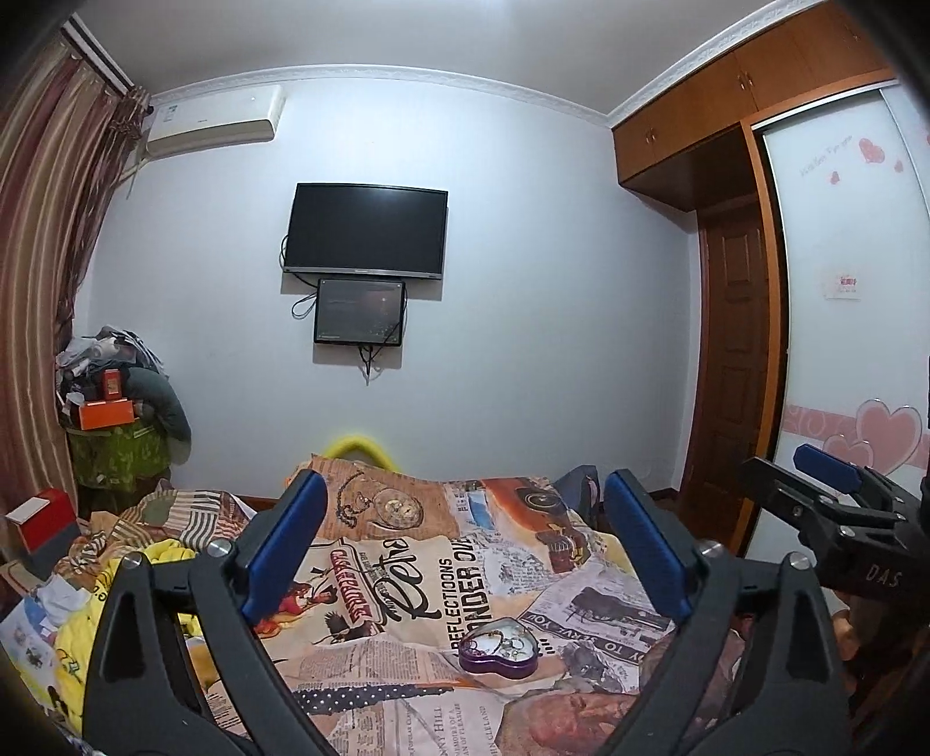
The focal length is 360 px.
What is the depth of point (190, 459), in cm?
138.5
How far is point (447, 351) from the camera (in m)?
1.67
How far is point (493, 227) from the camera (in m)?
1.67
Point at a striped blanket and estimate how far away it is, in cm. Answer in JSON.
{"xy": [175, 512], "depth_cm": 79.6}
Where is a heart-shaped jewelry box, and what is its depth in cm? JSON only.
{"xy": [499, 647], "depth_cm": 35.3}
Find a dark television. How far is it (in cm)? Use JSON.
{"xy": [368, 230], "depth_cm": 146.0}
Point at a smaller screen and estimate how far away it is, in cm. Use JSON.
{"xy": [359, 314], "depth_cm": 148.5}
